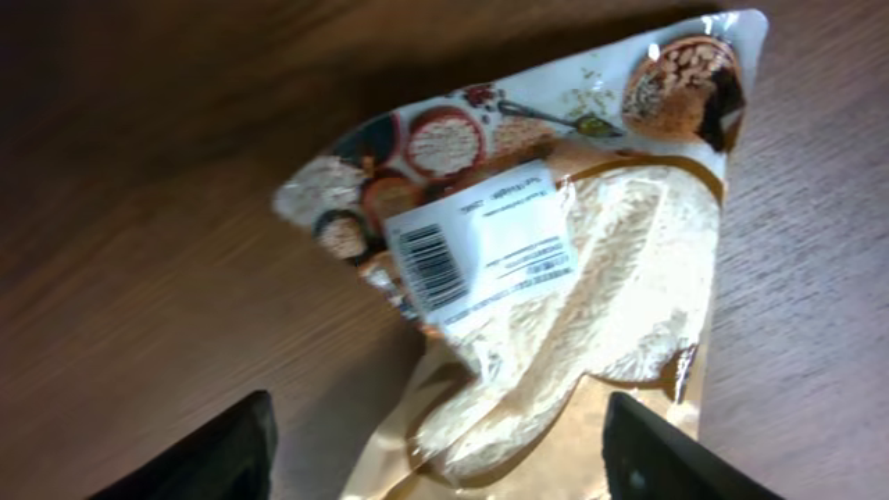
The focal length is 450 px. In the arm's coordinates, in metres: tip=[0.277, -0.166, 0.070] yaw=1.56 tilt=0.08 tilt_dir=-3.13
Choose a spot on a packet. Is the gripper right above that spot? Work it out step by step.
Packet: at (514, 202)
Going straight down, the gripper lands at: (441, 318)
Error right in the image ~ 0.020 m
Error up in the image ~ 0.037 m
Image right, in the arm's axes = (cos(yaw), sin(yaw)) = (cos(1.56), sin(1.56)) = (0.011, 1.000)
Image up, in the arm's axes = (-sin(yaw), cos(yaw)) = (-1.000, 0.011)
Move = error right * image right + error up * image up = 0.020 * (0.011, 1.000) + 0.037 * (-1.000, 0.011) = (-0.037, 0.020) m
Goal = tip + move = (0.277, -0.166) + (-0.037, 0.020) = (0.240, -0.146) m
Length of the move = sqrt((-0.037)**2 + 0.020**2) = 0.042 m
Lined up (within 0.02 m)? 0.042 >= 0.02, so no
